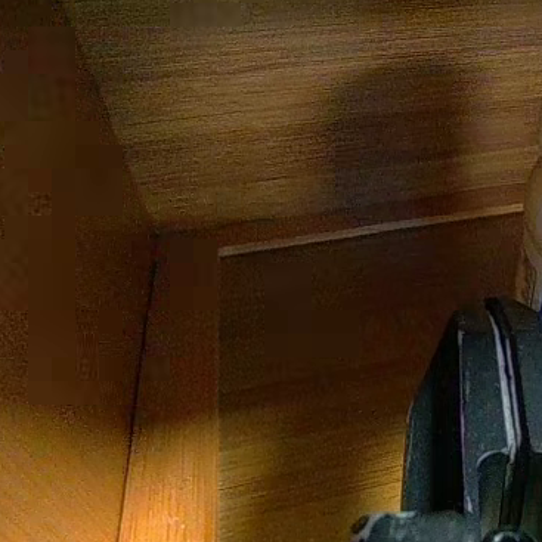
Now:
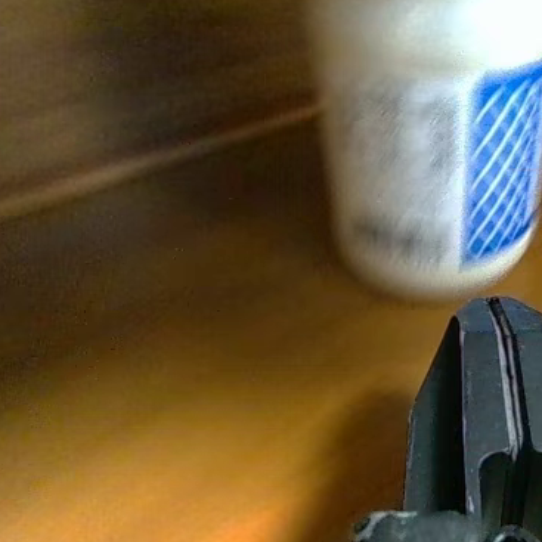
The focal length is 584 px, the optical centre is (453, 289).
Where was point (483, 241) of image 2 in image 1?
moved
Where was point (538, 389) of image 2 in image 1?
on the gripper
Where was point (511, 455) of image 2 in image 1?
on the gripper
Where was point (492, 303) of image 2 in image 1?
on the gripper
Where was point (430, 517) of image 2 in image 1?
on the gripper
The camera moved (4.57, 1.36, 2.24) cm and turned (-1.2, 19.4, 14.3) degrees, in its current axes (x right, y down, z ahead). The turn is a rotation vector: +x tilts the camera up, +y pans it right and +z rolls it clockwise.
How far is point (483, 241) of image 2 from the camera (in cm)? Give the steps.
Match in image 1: it moved, so can't triangulate
Depth ≈ 15.1 cm
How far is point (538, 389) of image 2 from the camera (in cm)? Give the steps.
Match in image 1: it moves with the camera, so can't triangulate
Depth ≈ 7.9 cm
